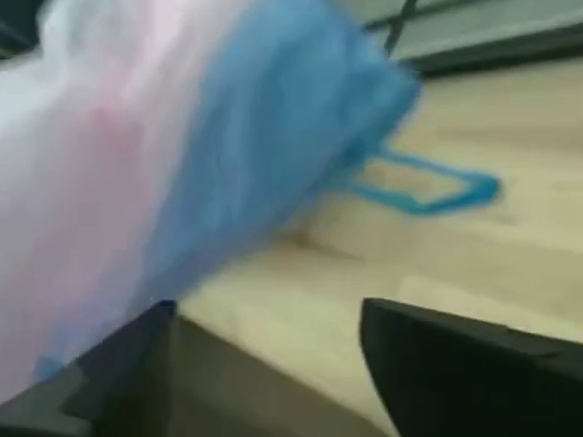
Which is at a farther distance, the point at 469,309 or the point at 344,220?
the point at 344,220

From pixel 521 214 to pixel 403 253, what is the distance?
9.0cm

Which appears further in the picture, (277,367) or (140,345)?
(277,367)

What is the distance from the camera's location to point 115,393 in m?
0.06

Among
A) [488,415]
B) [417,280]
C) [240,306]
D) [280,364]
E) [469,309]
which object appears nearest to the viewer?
[488,415]

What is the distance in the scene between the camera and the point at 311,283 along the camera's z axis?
463mm

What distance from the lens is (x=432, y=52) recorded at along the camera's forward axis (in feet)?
1.56

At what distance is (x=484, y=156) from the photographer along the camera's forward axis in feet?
1.29

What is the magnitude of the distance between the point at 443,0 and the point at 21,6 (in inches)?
137.39

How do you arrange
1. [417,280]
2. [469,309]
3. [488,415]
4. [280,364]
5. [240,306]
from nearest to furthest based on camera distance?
[488,415]
[469,309]
[417,280]
[280,364]
[240,306]

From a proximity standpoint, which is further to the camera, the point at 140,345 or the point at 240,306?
the point at 240,306

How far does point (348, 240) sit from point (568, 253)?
18.1 cm

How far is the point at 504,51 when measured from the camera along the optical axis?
0.41 meters

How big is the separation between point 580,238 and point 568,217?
0.66 inches

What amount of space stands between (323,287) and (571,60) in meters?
0.26

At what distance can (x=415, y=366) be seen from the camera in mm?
80

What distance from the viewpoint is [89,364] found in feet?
0.23

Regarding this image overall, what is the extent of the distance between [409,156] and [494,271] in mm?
144

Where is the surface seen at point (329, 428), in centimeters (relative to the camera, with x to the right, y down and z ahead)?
(2.8, 16.0, 36.6)

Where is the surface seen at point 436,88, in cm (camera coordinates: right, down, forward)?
(13.0, -11.9, 46.6)

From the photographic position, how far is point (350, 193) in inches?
19.03

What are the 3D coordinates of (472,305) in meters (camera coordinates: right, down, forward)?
(0.119, 0.059, 0.341)

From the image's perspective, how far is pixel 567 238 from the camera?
321 millimetres
